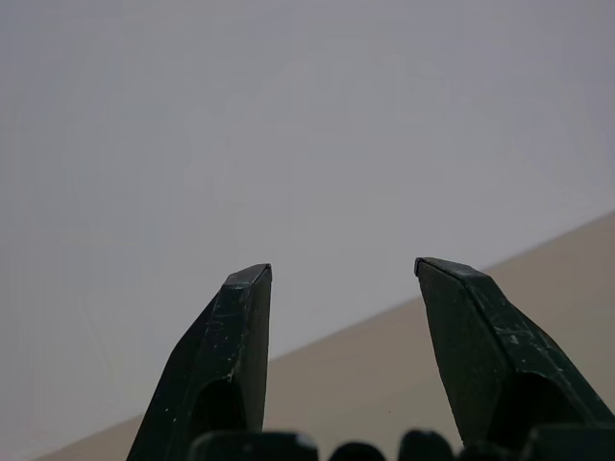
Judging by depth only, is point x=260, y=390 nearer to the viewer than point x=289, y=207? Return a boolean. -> true
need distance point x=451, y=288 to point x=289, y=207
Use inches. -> approximately 18.1 inches
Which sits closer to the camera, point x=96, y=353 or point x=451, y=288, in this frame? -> point x=451, y=288
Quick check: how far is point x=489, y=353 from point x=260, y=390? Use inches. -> approximately 1.8 inches
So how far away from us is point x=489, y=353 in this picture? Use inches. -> approximately 2.6 inches
